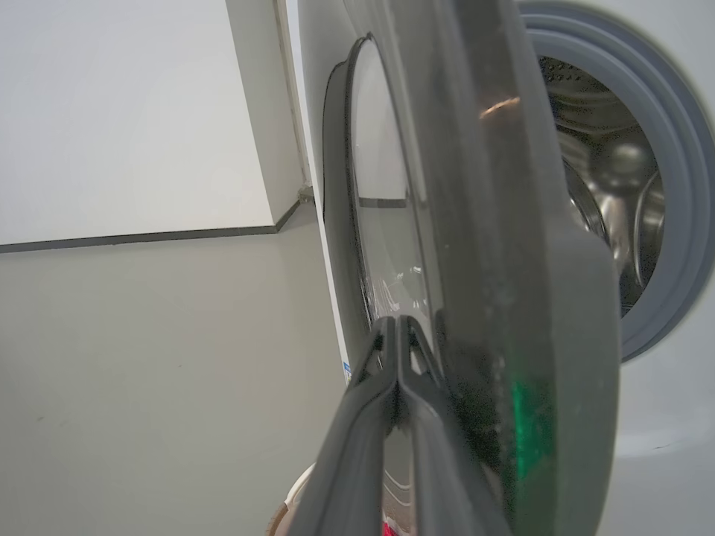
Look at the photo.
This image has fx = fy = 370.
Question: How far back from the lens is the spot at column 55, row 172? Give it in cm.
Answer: About 151.2 centimetres

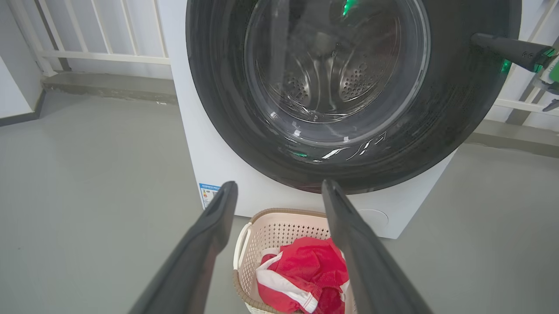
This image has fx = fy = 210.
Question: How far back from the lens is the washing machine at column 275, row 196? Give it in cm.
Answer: About 58.1 centimetres

